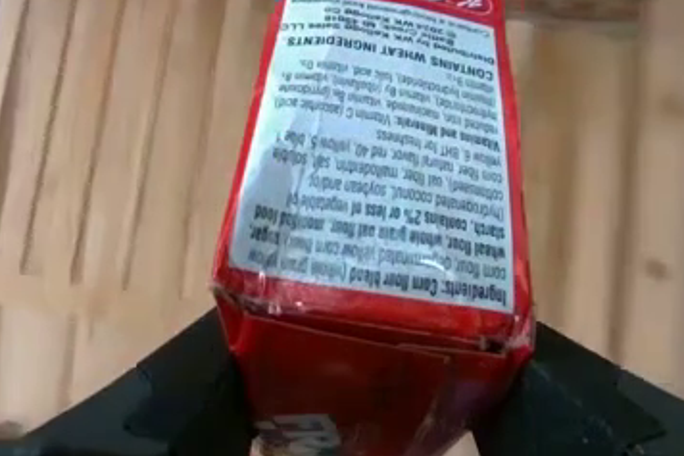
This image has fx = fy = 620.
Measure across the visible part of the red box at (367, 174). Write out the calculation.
True span ≈ 3.9 cm
Opposite edges: (231, 185), (518, 163)
Apparent span = √((518 − 231)² + (185 − 163)²) = 288 px
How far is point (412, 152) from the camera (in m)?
0.085
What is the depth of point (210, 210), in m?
0.298
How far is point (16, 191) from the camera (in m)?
0.312
